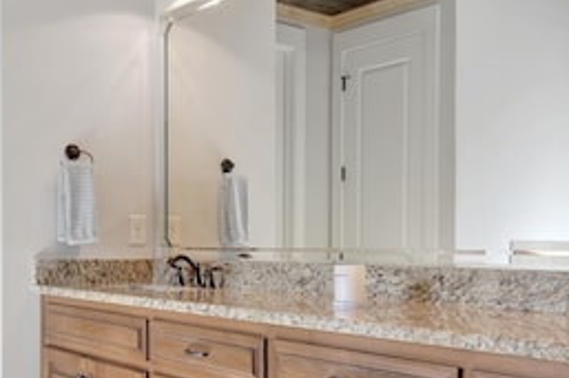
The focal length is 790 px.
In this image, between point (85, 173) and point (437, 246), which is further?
point (85, 173)

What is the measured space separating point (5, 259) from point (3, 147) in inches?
16.3

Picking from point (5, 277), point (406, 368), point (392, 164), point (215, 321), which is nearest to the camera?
point (406, 368)

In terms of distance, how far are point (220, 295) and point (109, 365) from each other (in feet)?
1.38

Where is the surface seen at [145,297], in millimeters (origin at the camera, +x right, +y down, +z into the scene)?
(-423, 330, 2337)

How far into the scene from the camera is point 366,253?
2408mm

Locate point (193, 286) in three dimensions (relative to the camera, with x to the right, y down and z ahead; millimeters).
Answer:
(-354, 380, 3007)

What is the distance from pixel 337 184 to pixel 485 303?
26.4 inches

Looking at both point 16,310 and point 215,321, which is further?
point 16,310

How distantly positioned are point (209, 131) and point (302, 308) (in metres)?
1.29

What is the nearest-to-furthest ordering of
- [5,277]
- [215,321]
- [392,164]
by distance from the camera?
[215,321] < [392,164] < [5,277]

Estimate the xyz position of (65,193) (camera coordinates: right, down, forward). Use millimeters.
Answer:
(-829, 21, 2945)

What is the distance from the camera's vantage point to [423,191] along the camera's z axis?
2258 mm

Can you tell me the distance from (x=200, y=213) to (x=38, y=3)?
99cm

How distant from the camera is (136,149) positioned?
10.7 ft

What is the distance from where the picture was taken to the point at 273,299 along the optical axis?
7.49 feet

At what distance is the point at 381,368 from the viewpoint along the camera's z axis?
5.11 ft

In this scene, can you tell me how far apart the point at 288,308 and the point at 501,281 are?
554 mm

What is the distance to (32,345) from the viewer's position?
2.87 metres

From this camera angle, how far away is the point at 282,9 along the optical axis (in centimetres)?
277

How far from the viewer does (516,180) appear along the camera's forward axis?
2019mm

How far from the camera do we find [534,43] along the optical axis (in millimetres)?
2053

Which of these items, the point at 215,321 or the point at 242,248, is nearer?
the point at 215,321
